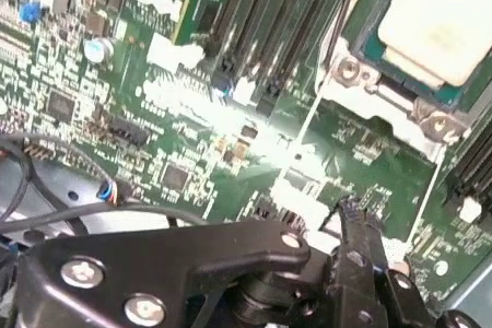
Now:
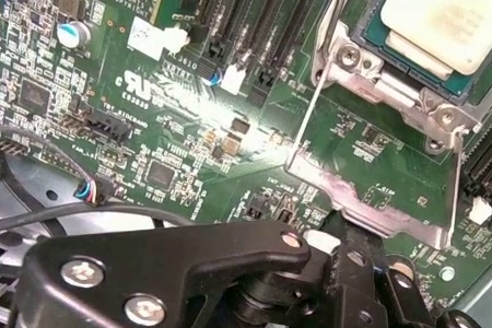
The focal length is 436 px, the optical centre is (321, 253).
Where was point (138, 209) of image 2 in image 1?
[154, 208]
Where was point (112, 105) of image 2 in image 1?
[131, 113]
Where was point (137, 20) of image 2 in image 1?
[156, 36]
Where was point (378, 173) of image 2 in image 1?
[376, 175]
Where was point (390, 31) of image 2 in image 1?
[387, 46]
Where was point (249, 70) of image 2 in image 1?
[258, 82]
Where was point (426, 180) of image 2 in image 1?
[421, 182]
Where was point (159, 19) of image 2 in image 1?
[179, 38]
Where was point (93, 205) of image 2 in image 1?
[114, 204]
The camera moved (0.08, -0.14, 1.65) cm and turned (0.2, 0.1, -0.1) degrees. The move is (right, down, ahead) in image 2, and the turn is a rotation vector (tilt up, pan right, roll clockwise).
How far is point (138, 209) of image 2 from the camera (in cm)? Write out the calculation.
Same point in image 1: (154, 208)
Lens distortion: small
Without the rotation = (154, 208) rotated by (-0.2, -0.1, 0.1) degrees = (153, 209)
Parallax in x = 153 - 138 = 15 px
Pixels from centre = 153 - 321 = -168 px
Depth = (focal length * move right - pixels from centre * move ahead) / parallax = (436 * 0.08 - (-168) * 1.65) / 15 = (34.88 - (-277.2)) / 15 = 312.08 / 15 = 20.8 cm
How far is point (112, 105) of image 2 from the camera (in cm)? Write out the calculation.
Same point in image 1: (131, 113)
Lens distortion: small
Without the rotation = (131, 113) rotated by (-0.2, -0.1, 0.1) degrees = (131, 114)
Parallax in x = 131 - 112 = 19 px
Pixels from centre = 131 - 321 = -190 px
Depth = (focal length * move right - pixels from centre * move ahead) / parallax = (436 * 0.08 - (-190) * 1.65) / 19 = (34.88 - (-313.5)) / 19 = 348.38 / 19 = 18.3 cm
